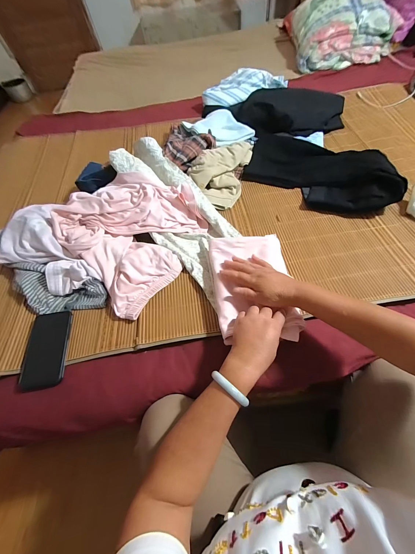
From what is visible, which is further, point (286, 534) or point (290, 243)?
point (290, 243)

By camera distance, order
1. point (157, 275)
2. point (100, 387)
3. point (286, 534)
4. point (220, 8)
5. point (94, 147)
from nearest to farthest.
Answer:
point (286, 534) < point (100, 387) < point (157, 275) < point (94, 147) < point (220, 8)

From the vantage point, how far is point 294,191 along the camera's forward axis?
0.721 m

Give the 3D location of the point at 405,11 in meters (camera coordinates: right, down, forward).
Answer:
(0.953, -1.256, 1.119)

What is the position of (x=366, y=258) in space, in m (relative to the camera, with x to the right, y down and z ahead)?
(0.401, -0.044, 0.546)

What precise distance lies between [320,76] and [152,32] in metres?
1.550

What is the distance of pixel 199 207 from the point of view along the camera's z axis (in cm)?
65.3

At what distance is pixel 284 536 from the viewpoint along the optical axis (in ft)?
0.693

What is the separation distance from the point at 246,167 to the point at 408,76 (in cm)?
95.0

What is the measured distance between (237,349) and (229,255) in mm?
241

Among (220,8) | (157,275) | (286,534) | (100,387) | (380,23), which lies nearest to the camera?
(286,534)

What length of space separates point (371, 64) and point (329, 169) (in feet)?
2.977

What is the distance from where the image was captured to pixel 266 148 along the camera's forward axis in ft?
2.694

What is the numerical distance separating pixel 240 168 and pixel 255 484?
821mm

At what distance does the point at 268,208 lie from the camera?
68.9cm

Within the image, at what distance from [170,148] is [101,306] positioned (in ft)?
1.865

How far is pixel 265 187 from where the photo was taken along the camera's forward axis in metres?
0.745

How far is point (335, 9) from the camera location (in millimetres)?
1116

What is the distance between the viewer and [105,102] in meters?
1.260

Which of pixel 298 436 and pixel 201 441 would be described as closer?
pixel 201 441

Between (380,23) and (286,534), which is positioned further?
(380,23)

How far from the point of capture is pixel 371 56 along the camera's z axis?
3.628 feet

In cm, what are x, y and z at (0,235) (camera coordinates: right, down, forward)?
(-52.8, -10.0, 64.1)
